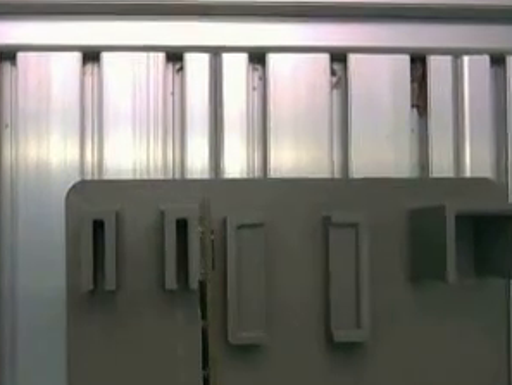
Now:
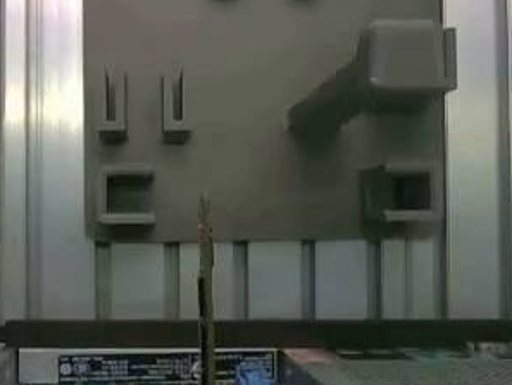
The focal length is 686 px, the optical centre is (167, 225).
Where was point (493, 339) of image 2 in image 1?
out of view
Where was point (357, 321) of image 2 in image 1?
out of view
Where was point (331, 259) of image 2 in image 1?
out of view
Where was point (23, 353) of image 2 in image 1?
out of view
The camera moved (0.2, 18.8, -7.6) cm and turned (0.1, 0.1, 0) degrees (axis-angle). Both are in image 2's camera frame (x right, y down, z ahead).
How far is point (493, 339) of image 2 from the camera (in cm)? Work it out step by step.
Match in image 1: out of view, so can't triangulate
Estimated depth ≈ 37.9 cm
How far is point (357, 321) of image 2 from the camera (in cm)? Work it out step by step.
Match in image 1: out of view, so can't triangulate
Estimated depth ≈ 38.4 cm
